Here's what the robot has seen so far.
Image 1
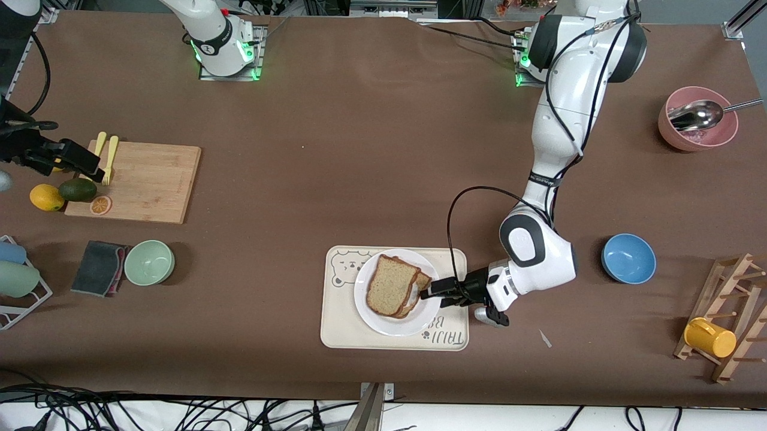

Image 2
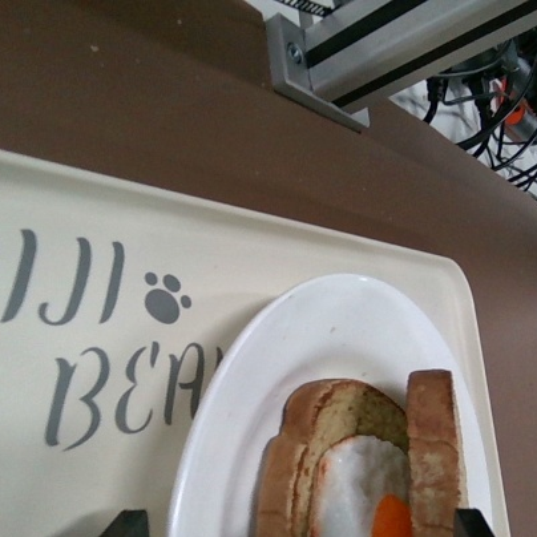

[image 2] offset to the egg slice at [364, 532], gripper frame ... Right: 2.2 centimeters; down: 2.4 centimeters; forward: 3.9 centimeters.
